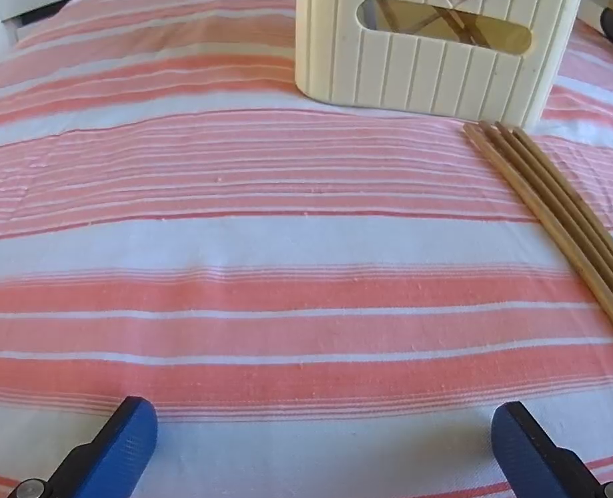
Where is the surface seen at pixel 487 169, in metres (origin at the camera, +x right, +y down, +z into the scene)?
(0.091, -0.042, 0.192)

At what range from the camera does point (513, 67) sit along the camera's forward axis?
193mm

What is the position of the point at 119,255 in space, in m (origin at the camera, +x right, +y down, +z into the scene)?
(-0.072, 0.001, 0.147)

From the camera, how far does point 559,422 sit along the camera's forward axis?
105 millimetres

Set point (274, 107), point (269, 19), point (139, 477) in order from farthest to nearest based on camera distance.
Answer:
point (269, 19)
point (274, 107)
point (139, 477)

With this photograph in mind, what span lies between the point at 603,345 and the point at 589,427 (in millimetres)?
36

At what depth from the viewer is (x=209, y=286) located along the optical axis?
0.139 m

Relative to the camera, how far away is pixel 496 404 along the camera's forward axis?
0.111 meters

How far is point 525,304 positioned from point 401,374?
5.8cm

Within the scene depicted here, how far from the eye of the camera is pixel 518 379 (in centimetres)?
11.6

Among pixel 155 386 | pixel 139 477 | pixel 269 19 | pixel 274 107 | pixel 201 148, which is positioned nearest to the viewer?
pixel 139 477

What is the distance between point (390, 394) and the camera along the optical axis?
114mm

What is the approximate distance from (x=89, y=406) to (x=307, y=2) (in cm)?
20.7

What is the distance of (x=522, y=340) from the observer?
0.412 feet

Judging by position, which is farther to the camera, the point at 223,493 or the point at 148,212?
the point at 148,212

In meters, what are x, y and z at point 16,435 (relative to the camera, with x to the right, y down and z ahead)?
(-0.094, 0.056, 0.097)

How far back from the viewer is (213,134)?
0.200 meters

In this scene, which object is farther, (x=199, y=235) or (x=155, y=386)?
(x=199, y=235)

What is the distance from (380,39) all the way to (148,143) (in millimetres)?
130

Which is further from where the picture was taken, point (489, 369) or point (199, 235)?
point (199, 235)

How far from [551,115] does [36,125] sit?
34.6 centimetres

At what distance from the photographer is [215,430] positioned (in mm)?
105
